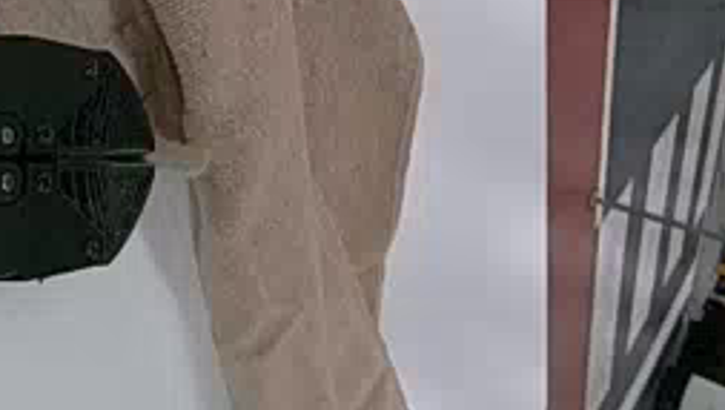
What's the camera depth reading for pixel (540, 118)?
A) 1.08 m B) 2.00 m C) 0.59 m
C
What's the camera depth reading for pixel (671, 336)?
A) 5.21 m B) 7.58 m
B
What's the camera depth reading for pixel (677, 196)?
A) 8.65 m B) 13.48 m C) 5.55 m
C
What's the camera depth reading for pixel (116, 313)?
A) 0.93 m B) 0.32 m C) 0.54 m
B
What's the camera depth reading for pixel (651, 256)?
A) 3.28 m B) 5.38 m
B
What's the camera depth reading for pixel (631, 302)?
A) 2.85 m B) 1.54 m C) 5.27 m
C
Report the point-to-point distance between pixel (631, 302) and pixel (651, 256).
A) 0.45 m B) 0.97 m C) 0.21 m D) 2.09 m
A
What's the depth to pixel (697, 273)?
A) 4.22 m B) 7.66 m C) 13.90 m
B
